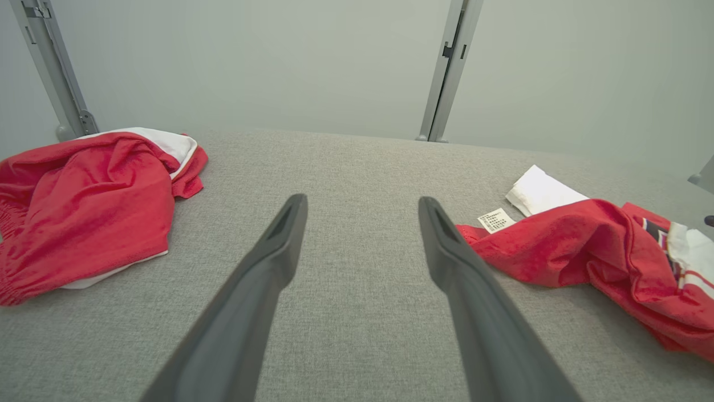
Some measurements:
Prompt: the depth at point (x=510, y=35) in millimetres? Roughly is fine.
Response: Point (x=510, y=35) appears at a camera distance of 697 mm.

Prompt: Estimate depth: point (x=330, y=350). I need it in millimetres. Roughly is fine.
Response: Along the camera's viewing axis, point (x=330, y=350) is 185 mm out.

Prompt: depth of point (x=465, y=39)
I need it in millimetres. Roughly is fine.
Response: From the lens, point (x=465, y=39) is about 702 mm away.

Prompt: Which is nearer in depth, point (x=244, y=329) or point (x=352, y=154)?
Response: Looking at point (x=244, y=329) and point (x=352, y=154), the camera sits closer to point (x=244, y=329).

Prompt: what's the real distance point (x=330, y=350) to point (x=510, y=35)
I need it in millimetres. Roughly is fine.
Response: The segment joining point (x=330, y=350) and point (x=510, y=35) has a length of 845 mm.

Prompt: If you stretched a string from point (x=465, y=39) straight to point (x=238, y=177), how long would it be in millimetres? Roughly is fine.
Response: A straight line from point (x=465, y=39) to point (x=238, y=177) would be 689 mm long.

